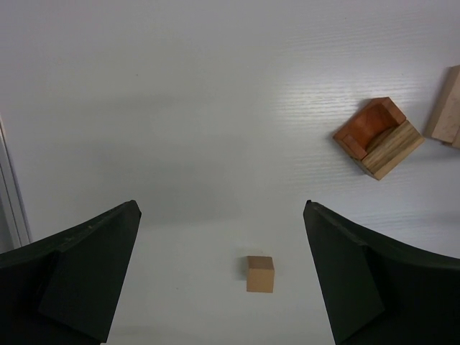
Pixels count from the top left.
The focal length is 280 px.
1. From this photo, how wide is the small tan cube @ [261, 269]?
29 mm
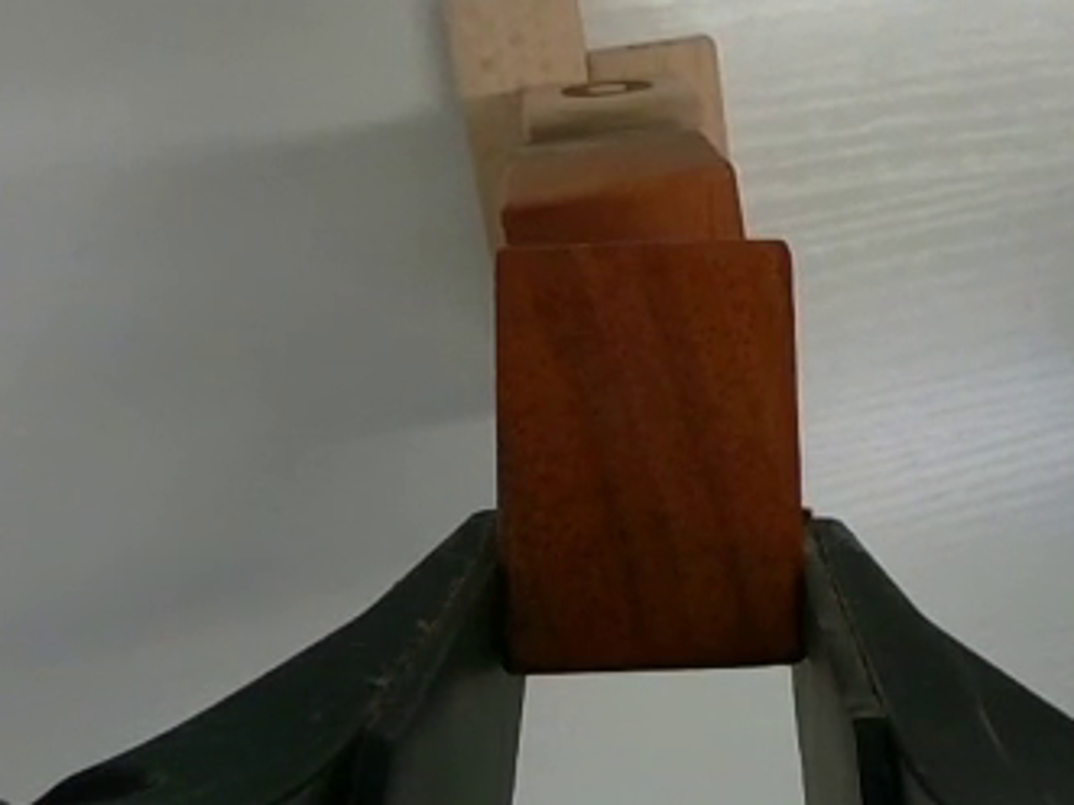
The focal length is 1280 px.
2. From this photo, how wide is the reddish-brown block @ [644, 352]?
30 mm
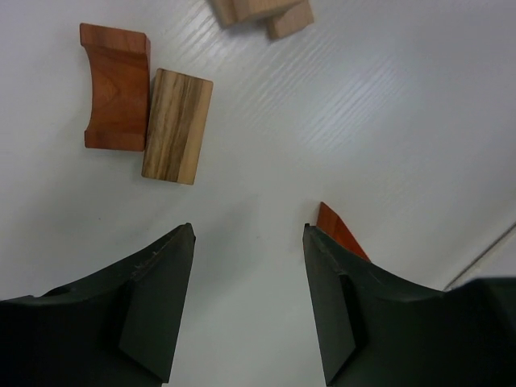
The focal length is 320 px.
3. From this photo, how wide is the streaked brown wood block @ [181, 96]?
29 mm
